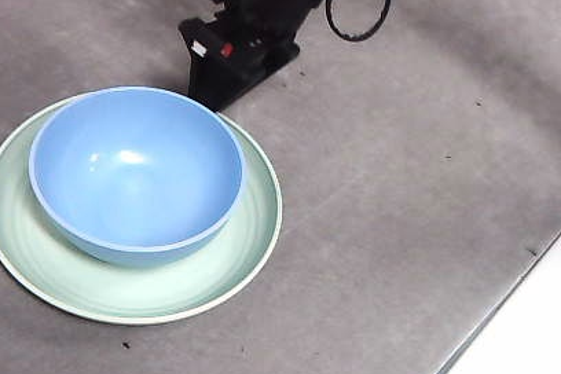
Tell me if the blue bowl at (138, 168) would slide into a 0.2 m opening without touching the sides. Answer: Yes
distance from the blue bowl at (138, 168) to the green plate at (95, 289) (m)? Just the number. Answer: 0.103
